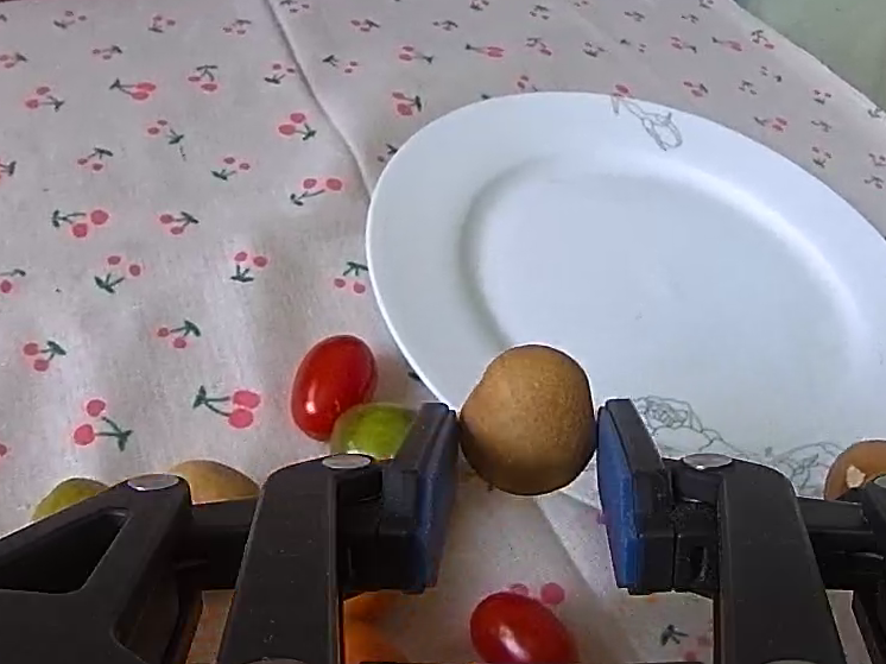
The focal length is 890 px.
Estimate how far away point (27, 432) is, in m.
0.19
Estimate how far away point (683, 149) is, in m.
0.36
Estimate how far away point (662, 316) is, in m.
0.28
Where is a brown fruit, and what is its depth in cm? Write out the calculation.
Pixel: (529, 419)
Endpoints: (519, 347), (535, 496)
Size in the image = sqrt((535 - 519)^2 + (496 - 347)^2) = 150 px
Physical size ≈ 2.6 cm
Depth = focal length * physical size / size in the image = 890 * 2.6 / 150 = 15.4 cm
